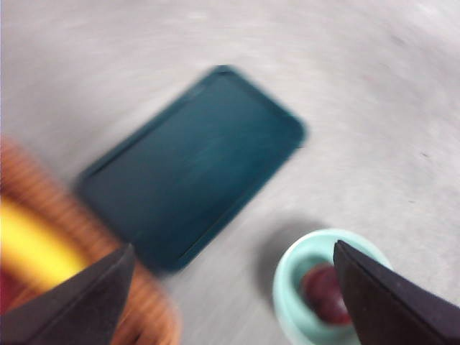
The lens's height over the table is 37.6cm.
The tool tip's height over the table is 25.1cm.
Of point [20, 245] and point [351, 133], point [351, 133] is lower.
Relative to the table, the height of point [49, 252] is 4.8cm.
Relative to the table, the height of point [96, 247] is 6.2cm.
